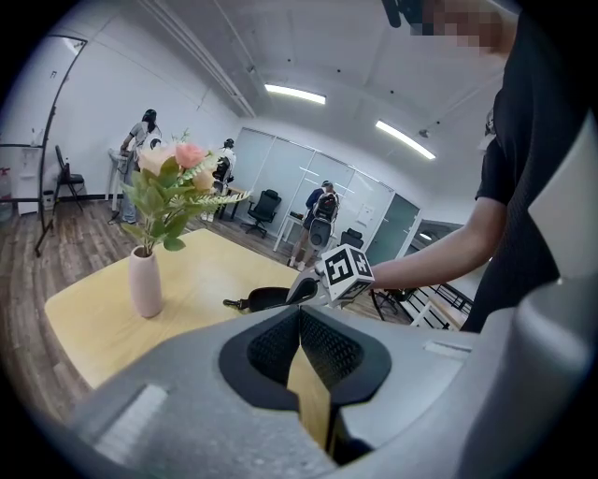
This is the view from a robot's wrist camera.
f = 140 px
viewer distance to the case @ [265, 299] (m):
0.36
viewer distance to the spot at pixel [417, 202] (m):
3.05
viewer distance to the spot at pixel [193, 170] (m):
0.14
viewer distance to the spot at pixel [348, 114] (m):
2.62
viewer distance to the spot at pixel [361, 243] (m):
2.93
